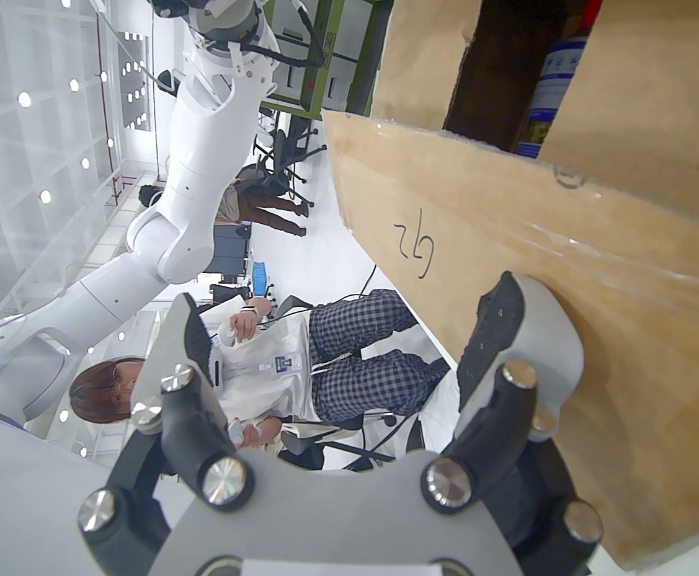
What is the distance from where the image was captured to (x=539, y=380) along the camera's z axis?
0.247 feet

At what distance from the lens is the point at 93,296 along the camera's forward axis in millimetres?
425

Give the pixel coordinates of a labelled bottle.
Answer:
(551, 85)

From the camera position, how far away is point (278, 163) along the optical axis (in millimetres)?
2883

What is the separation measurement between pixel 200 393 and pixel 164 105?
7067mm

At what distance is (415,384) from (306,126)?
3012 millimetres

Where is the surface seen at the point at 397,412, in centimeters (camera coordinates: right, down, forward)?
(13.4, 36.5, 87.8)

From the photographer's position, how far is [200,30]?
216 mm

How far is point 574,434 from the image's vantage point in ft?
0.291

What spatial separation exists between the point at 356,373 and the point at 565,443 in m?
0.862

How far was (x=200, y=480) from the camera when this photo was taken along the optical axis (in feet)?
0.193

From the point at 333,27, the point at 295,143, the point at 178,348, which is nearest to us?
the point at 178,348

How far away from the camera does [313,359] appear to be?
102.6 cm

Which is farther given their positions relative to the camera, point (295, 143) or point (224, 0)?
point (295, 143)

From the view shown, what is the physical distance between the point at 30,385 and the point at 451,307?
554mm

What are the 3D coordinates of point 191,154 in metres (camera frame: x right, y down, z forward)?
(-0.207, -0.173, 0.369)

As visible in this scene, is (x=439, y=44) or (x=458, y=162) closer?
(x=458, y=162)

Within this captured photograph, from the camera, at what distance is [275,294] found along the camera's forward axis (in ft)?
14.099
